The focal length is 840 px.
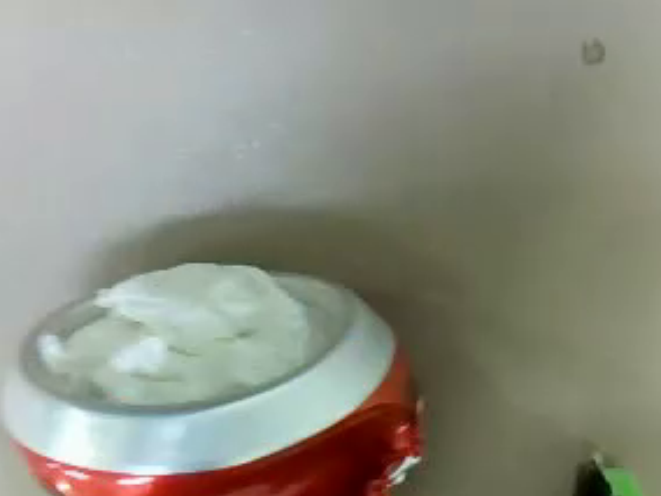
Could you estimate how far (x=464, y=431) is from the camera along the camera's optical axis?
0.458ft

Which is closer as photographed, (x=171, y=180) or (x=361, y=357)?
(x=361, y=357)

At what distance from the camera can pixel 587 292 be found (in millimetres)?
131

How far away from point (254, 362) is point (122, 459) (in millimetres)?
20

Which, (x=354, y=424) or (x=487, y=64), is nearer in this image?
(x=354, y=424)

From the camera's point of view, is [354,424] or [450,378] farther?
[450,378]

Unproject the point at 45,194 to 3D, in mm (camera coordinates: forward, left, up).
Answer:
(128, 45, 9)

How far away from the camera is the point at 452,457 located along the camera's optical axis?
0.141m

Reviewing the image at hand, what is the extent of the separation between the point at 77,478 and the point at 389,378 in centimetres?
4.0

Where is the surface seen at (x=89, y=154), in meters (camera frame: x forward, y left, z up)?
(0.126, 0.037, 0.014)

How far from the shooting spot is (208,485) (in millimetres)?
94

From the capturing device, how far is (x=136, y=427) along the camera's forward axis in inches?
3.72

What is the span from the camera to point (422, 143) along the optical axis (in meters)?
0.124

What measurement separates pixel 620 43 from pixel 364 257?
0.051 m

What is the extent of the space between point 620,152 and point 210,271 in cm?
6.4

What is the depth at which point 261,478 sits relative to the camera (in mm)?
95

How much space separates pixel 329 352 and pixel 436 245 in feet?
0.117

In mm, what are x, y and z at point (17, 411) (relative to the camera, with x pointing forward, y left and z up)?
(103, 40, -21)

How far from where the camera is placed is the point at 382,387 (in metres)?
0.101

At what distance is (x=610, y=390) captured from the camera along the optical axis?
0.136 m

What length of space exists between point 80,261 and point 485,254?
6.4 centimetres
